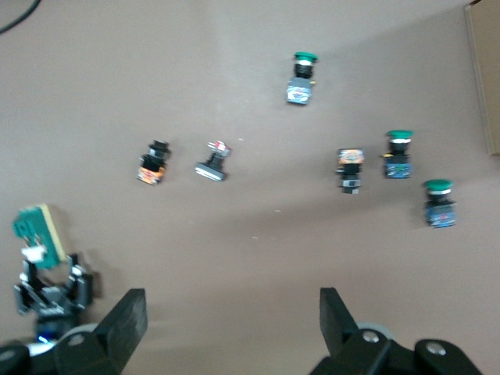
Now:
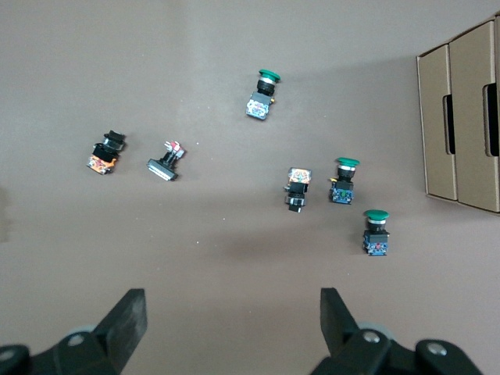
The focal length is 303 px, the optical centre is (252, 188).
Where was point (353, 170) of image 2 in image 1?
[407, 142]
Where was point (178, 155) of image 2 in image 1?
[224, 154]
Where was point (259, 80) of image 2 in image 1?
[296, 64]
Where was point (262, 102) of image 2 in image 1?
[302, 87]
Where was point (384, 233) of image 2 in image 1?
[448, 203]
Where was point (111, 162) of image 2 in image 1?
[159, 171]
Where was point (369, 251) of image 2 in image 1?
[432, 223]
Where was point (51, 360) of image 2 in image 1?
on the gripper
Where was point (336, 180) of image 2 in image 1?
[390, 154]
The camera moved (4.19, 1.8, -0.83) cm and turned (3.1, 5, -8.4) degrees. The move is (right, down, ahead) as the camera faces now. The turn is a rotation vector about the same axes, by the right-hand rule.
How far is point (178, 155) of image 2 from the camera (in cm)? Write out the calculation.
Match in image 1: (224, 154)
Lens distortion: small
Without the rotation = (224, 154) rotated by (-3.1, -5, 8.4) degrees = (201, 164)
Shift in x = 201 - 178 = 23 px
Pixels from centre = 201 - 252 = -51 px
Depth = (focal length · move right - pixels from centre · move ahead) / shift = (303 · 4.19 - (-51) · (-0.83)) / 23 = (1269.57 - 42.33) / 23 = 1227.24 / 23 = 53.4 cm
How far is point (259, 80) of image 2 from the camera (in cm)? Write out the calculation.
Match in image 1: (296, 64)
Lens distortion: small
Without the rotation = (296, 64) rotated by (-3.1, -5, 8.4) degrees = (285, 89)
Shift in x = 285 - 259 = 26 px
Pixels from centre = 285 - 252 = 33 px
Depth = (focal length · move right - pixels from centre · move ahead) / shift = (303 · 4.19 - 33 · (-0.83)) / 26 = (1269.57 - (-27.39)) / 26 = 1296.96 / 26 = 49.9 cm
